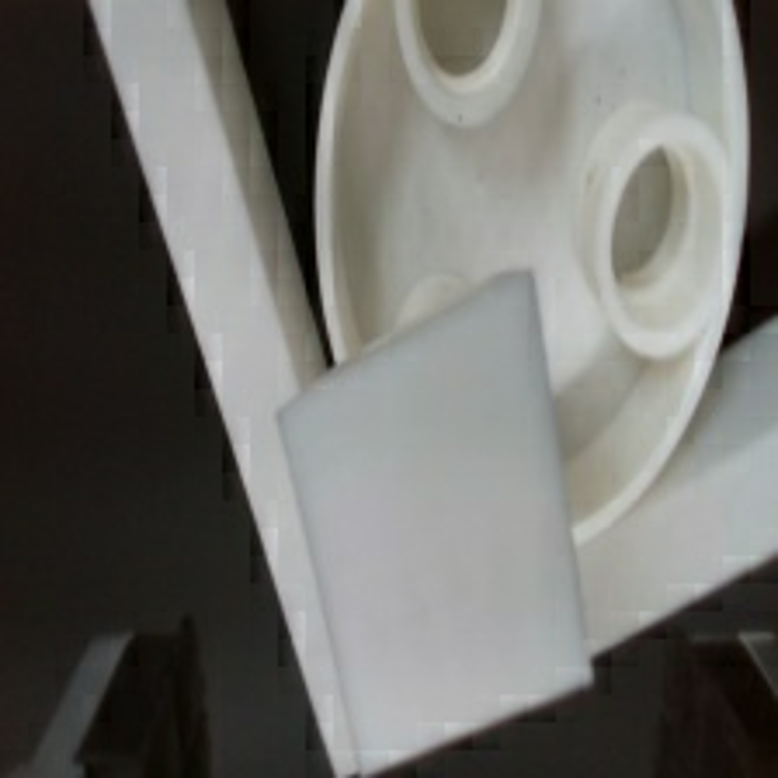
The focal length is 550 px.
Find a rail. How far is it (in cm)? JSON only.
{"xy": [217, 244], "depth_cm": 13.2}
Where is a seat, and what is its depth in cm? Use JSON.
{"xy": [522, 175], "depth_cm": 14.9}
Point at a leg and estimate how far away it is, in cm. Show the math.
Pixel: (435, 540)
Edges: (310, 551), (561, 495)
Span in pixels = sqrt((561 - 310)**2 + (551 - 495)**2) = 257 px
Actual span ~ 3.5 cm
Distance = focal length * actual span / span in pixels = 550 * 3.5 / 257 = 7.5 cm
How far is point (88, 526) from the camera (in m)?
0.182
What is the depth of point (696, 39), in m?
0.128
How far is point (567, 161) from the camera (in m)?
0.148
